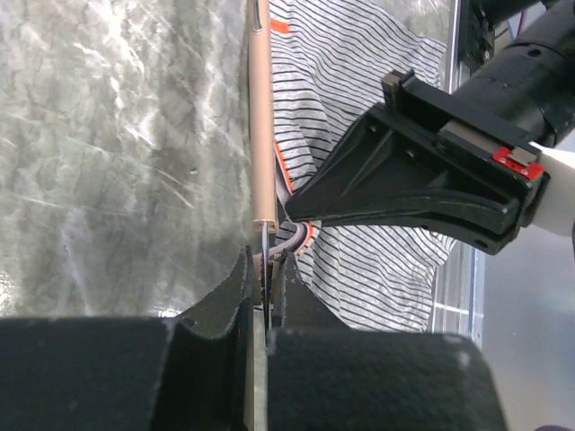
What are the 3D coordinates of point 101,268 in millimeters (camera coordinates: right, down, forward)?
(-99, 28, 188)

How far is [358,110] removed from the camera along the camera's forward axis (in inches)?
12.21

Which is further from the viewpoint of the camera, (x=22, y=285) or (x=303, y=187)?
(x=303, y=187)

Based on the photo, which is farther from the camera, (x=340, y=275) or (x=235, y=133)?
(x=340, y=275)

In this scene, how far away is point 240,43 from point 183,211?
0.132 meters

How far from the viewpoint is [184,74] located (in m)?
0.227

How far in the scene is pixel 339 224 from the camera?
0.216m

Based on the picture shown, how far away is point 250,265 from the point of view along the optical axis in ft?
0.406

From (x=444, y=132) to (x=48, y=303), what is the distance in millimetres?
214

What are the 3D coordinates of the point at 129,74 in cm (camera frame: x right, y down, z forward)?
(-9.3, -8.5, 20.8)

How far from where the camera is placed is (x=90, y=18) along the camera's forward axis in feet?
0.652

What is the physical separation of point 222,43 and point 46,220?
162mm

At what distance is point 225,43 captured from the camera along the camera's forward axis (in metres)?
0.247

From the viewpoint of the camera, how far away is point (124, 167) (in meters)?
0.200

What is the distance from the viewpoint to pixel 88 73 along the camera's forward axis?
0.640 feet

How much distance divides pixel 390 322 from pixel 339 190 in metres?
0.156

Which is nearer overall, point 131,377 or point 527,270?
point 131,377

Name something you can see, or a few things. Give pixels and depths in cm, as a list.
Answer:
- bar [260, 126]: 15.4 cm
